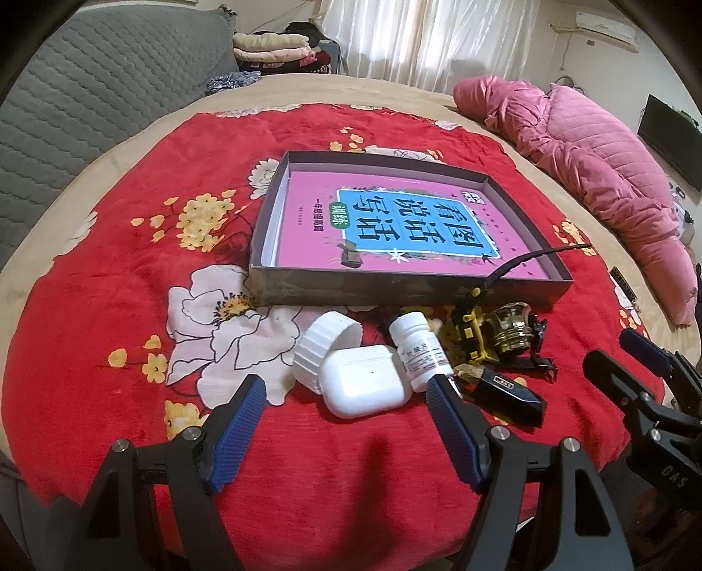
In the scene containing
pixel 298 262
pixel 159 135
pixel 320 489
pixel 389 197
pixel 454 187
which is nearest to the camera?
pixel 320 489

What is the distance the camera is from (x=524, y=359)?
18.6 centimetres

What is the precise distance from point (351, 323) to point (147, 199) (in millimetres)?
307

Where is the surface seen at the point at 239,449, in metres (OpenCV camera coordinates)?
(-0.039, 0.051, 0.081)

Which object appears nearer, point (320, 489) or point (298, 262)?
point (320, 489)

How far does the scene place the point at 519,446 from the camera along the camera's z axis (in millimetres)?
62

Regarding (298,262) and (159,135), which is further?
(159,135)

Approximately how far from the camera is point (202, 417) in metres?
0.13

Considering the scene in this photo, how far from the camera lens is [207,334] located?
16.4 cm

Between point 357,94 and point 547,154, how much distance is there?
0.71 meters

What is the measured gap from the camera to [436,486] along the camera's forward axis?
0.13 m

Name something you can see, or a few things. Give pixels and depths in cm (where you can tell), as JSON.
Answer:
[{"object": "pink book", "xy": [395, 228], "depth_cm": 26.0}, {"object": "red floral blanket", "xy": [109, 281]}, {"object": "shallow box tray", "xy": [408, 296], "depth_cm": 20.2}]

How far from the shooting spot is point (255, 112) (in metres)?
0.50

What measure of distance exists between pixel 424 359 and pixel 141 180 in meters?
0.43

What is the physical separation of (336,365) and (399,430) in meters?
0.06

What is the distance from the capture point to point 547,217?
1.217 feet

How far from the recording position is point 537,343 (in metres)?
0.19

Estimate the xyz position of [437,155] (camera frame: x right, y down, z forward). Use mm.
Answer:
(163, -277, 417)
